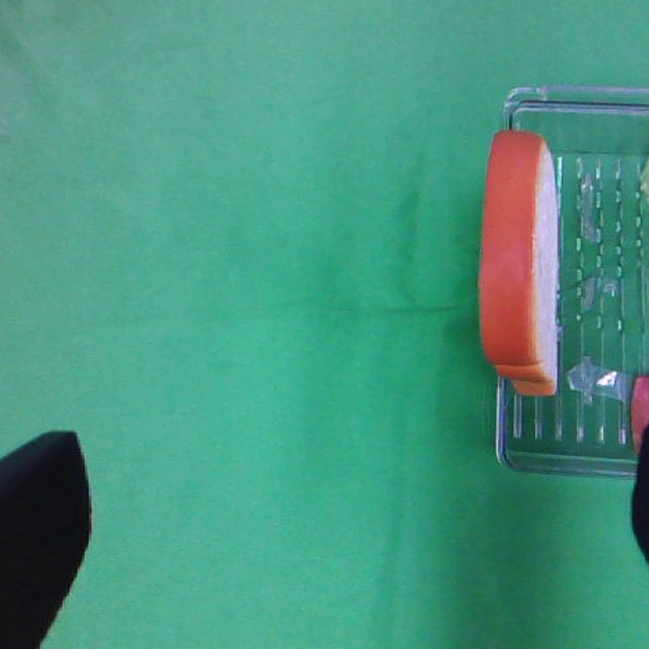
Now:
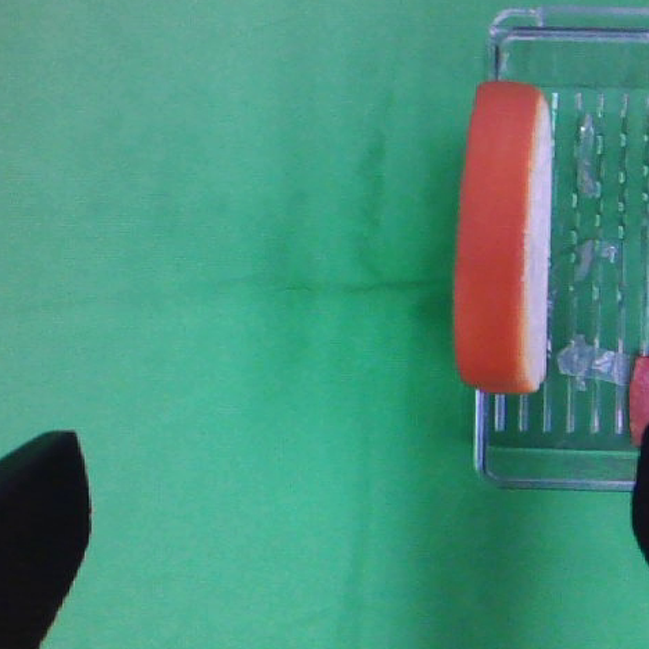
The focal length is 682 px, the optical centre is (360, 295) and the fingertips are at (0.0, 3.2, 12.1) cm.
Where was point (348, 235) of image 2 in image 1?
[387, 267]
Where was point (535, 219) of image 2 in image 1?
[542, 232]
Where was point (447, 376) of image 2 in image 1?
[470, 389]
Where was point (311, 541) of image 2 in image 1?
[352, 529]
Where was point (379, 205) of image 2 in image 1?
[413, 244]
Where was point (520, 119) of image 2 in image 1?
[528, 158]
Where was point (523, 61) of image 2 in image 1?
[532, 129]
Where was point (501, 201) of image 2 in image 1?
[514, 215]
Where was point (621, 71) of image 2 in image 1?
[614, 140]
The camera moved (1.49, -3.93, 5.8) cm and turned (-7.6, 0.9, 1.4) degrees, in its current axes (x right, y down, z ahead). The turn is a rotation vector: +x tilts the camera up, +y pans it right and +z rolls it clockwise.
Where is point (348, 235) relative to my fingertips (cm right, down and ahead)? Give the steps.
Match in image 1: (387, 267)
Lens distortion: small
With the camera's turn undone = (387, 267) rotated by (7.6, -0.9, -1.4) degrees = (375, 175)
Disparity in y = 175 − 235 = -60 px
Pixels from centre = 175 − 295 = -120 px
Depth = (focal length × move down − pixels from centre × move ahead) / disparity = (682 × (-3.93) − (-120) × 5.8) / (-60) = (-2680.26 − (-696)) / (-60) = -1984.26 / (-60) = 33.1 cm
Right of the camera = (x − centre x) × depth / focal length = (348 − 360) × 33.1 / 682 = -0.6 cm
Down from the camera = (y − centre y) × depth / focal length = (235 − 295) × 33.1 / 682 = -2.9 cm
From the fingertips = (right, down, depth) − fingertips = (-0.6, -2.9, 33.1) − (0.0, 3.2, 12.1) = (-0.6, -6.1, 21.0) cm
If I closed now, would that point be between the fingertips? no
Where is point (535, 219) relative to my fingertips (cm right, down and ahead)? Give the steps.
Match in image 1: (542, 232)
Lens distortion: small
With the camera's turn undone = (542, 232) rotated by (7.6, -0.9, -1.4) degrees = (532, 135)
Disparity in y = 135 − 219 = -84 px
Pixels from centre = 135 − 295 = -160 px
Depth = (focal length × move down − pixels from centre × move ahead) / disparity = (682 × (-3.93) − (-160) × 5.8) / (-84) = (-2680.26 − (-928)) / (-84) = -1752.26 / (-84) = 20.9 cm
Right of the camera = (x − centre x) × depth / focal length = (535 − 360) × 20.9 / 682 = 5.4 cm
Down from the camera = (y − centre y) × depth / focal length = (219 − 295) × 20.9 / 682 = -2.3 cm
From the fingertips = (right, down, depth) − fingertips = (5.4, -2.3, 20.9) − (0.0, 3.2, 12.1) = (5.4, -5.5, 8.8) cm
If I closed now, would that point be between the fingertips? no
